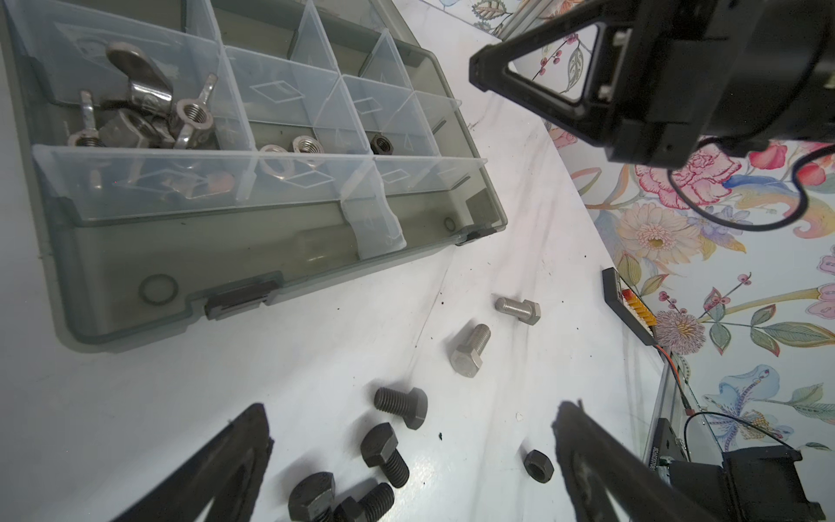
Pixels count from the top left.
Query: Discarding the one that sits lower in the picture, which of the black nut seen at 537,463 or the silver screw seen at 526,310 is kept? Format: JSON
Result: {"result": "the silver screw"}
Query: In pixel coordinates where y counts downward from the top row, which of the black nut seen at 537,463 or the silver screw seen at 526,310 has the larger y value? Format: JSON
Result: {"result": "the black nut"}
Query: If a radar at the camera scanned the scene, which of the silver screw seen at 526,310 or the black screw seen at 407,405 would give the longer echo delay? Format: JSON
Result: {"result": "the silver screw"}
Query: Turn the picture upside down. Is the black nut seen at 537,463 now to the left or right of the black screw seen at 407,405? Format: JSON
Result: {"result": "left"}
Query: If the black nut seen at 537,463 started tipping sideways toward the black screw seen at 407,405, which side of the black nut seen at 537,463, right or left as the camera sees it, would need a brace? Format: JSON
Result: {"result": "left"}
